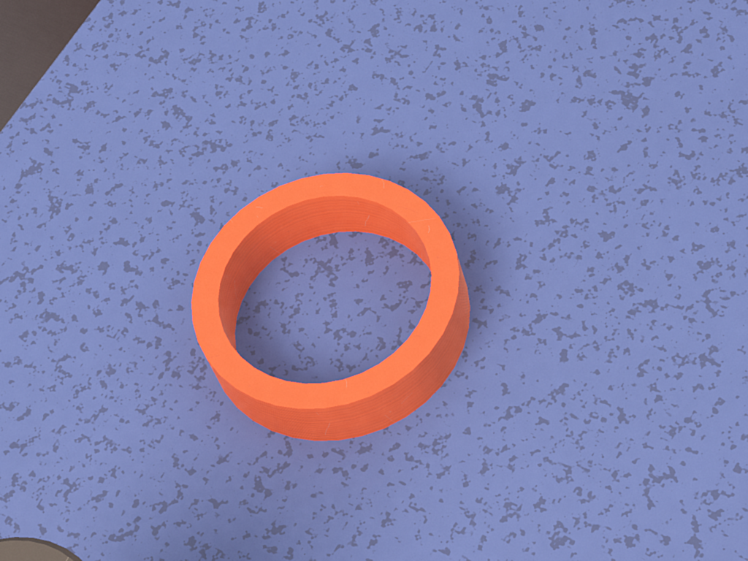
Estimate the distance between the camera and point <291, 395>. I need it in mm.
753 millimeters
What's the distance from my viewpoint to point <452, 369>? I need it in mm.
774 millimeters
Work out how far point <550, 360> is from the camera's viewpoint. I need it in mm.
769 millimeters
How far is point <218, 133> from me, looking through this camera? I need it in mm.
847 millimeters
What's the length of the vector from point <452, 369> to point <550, 360>? I need it in mm.
34 millimeters
Is point <513, 380> less than 400 millimeters from the camera? Answer yes or no.
no
distance from camera to point <144, 465>? I need it in mm.
778 millimeters
